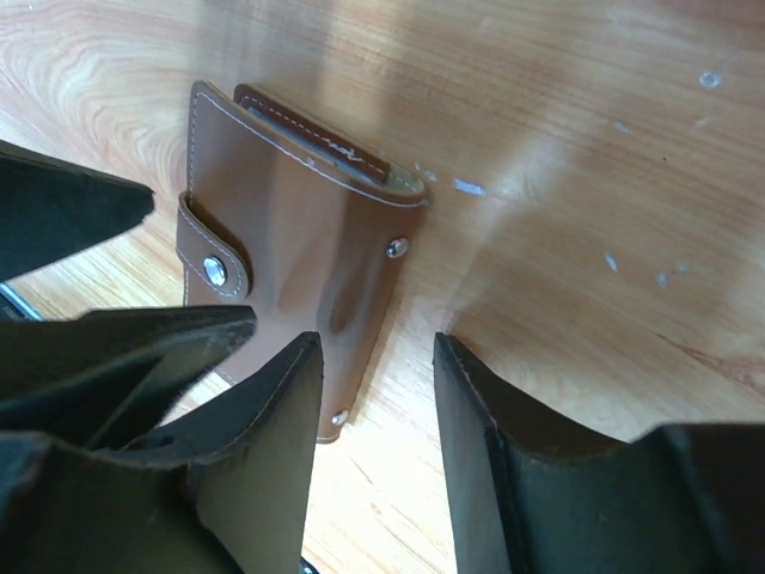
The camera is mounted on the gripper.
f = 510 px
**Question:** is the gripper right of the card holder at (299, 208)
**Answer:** yes

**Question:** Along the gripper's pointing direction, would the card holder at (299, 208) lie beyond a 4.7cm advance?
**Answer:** no

